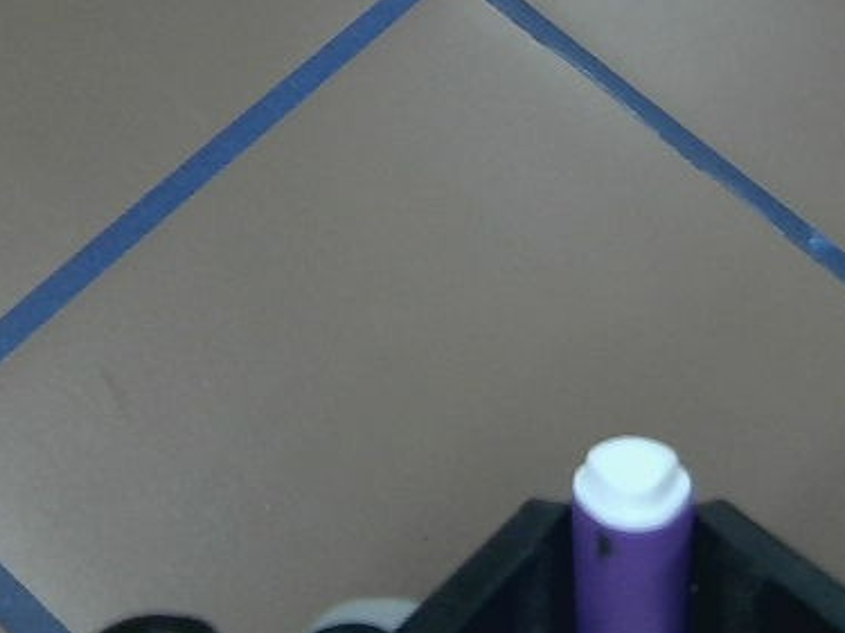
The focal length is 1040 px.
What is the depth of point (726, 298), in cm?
34.7
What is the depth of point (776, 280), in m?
0.352
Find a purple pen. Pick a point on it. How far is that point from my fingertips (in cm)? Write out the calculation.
Where the fingertips would meet: at (623, 541), depth ~ 16.0 cm
Purple pen: at (627, 568), depth ~ 13.4 cm
Ahead = object depth - fingertip depth = 13.4 - 16.0 = -2.6 cm
Right of the fingertips ~ -0.1 cm
Down from the fingertips ~ -0.6 cm
Straight-line distance = sqrt(ahead**2 + right**2 + down**2) = sqrt((-2.6)**2 + (-0.1)**2 + (-0.6)**2) = 2.7 cm
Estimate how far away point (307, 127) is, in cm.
34.7
